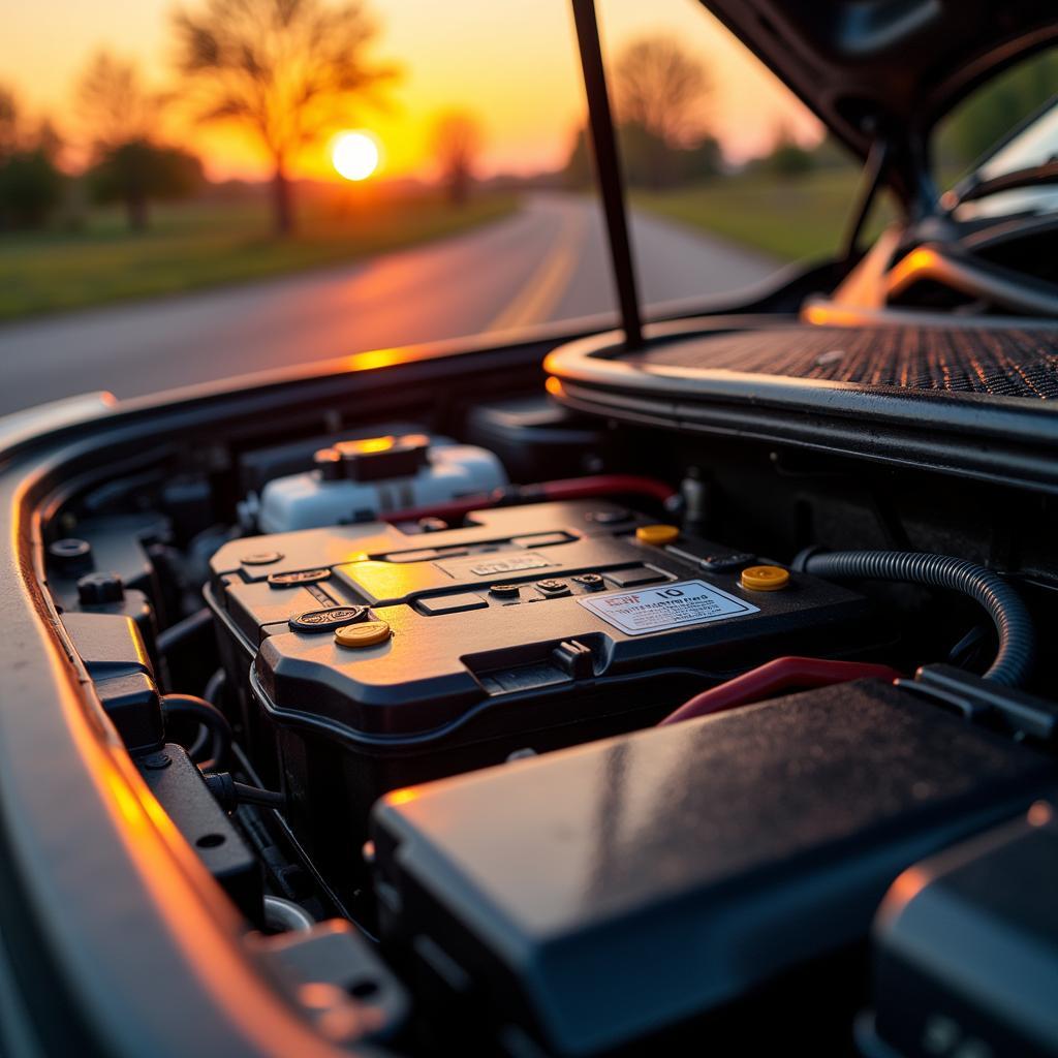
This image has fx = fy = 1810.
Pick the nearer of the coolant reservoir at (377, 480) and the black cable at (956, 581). Looks like the black cable.
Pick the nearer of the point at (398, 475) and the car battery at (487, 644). Looks like the car battery at (487, 644).
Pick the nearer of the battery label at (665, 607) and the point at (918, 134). Looks like the battery label at (665, 607).
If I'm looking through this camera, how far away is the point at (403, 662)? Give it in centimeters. 73.2 cm from the camera.
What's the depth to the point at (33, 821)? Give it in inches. Close to 23.2 in.
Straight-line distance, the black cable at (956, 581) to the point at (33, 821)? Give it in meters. They're about 0.391 m apart.
